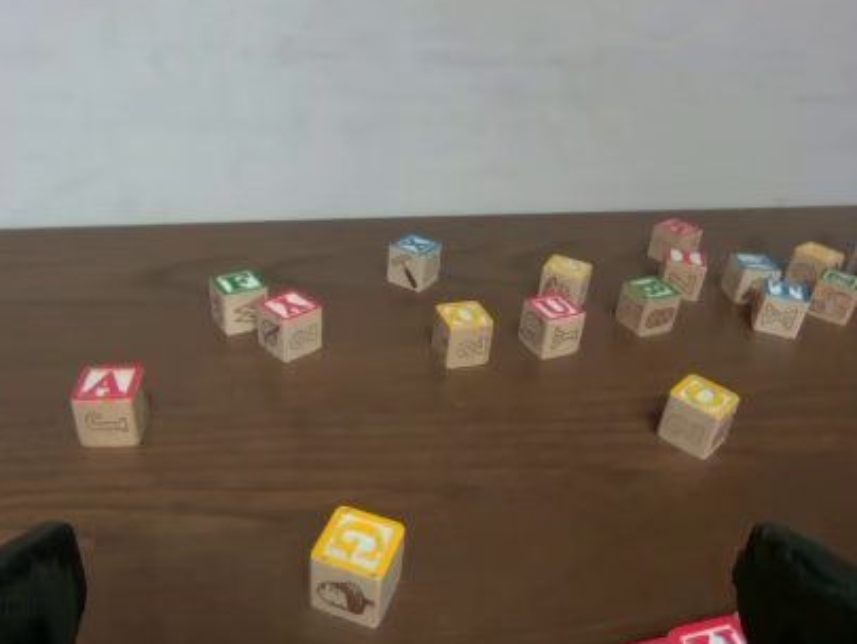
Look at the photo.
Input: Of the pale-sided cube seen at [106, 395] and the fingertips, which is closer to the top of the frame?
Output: The pale-sided cube seen at [106, 395] is nearer the top of the frame than the fingertips.
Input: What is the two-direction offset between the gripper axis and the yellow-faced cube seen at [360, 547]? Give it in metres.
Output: To line the gripper up with the yellow-faced cube seen at [360, 547] in its own frame, it should move 0.017 metres left and 0.127 metres down.
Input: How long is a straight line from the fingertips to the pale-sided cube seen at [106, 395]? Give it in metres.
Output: The fingertips are 0.285 metres from the pale-sided cube seen at [106, 395].
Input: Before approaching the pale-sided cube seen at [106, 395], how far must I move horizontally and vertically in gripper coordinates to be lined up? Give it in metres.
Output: The sideways and vertical offset from the gripper's axis to the pale-sided cube seen at [106, 395] is 0.147 metres left and 0.110 metres down.
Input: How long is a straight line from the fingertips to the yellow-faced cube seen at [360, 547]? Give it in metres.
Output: The fingertips are 0.184 metres from the yellow-faced cube seen at [360, 547].
